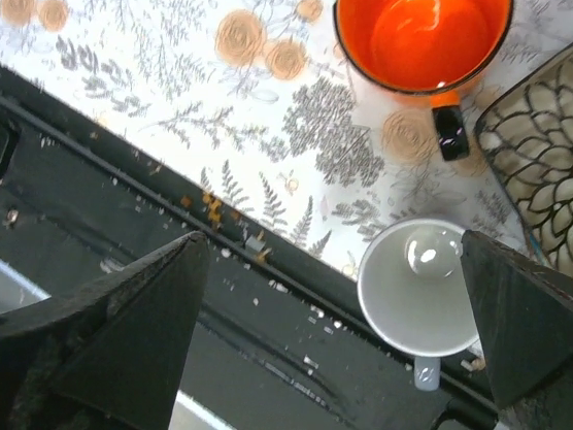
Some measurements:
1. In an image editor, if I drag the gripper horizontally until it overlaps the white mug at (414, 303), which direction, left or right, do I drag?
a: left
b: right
b
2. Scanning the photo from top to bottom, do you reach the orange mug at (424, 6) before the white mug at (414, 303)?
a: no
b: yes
b
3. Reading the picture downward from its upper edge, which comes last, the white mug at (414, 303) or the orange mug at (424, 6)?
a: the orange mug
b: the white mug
b
